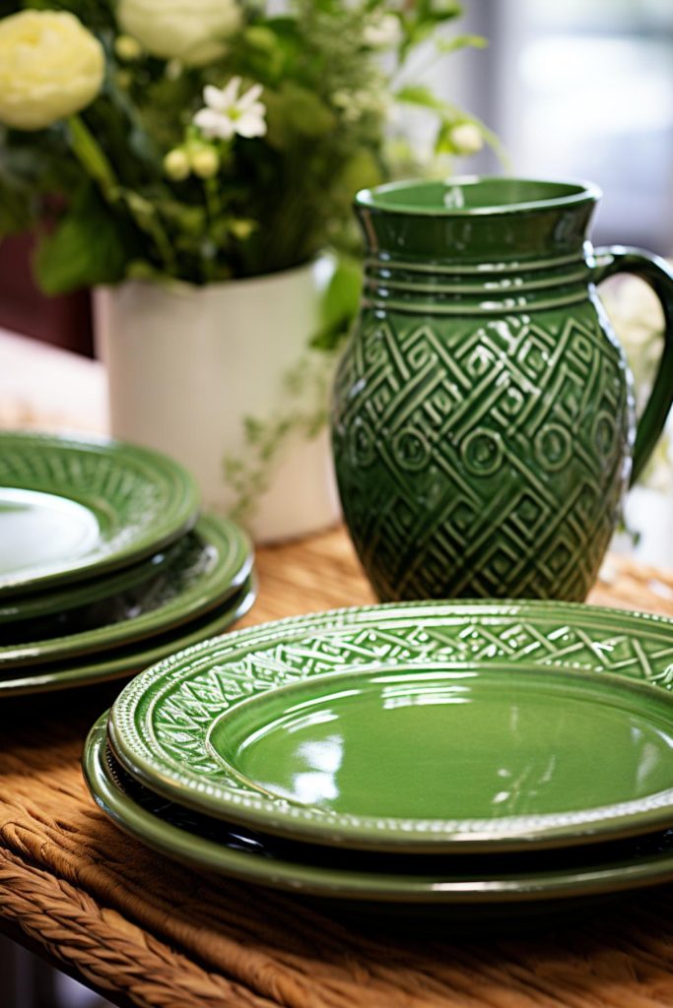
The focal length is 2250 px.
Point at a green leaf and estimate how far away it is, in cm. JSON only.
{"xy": [82, 248], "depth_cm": 140.0}
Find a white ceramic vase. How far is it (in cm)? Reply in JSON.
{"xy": [227, 391], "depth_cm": 142.6}
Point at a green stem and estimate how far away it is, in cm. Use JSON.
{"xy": [93, 157], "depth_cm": 136.3}
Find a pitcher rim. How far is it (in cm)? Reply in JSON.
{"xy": [490, 210], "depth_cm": 114.1}
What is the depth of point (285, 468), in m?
1.459
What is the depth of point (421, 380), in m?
1.168
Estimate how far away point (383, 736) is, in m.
1.037
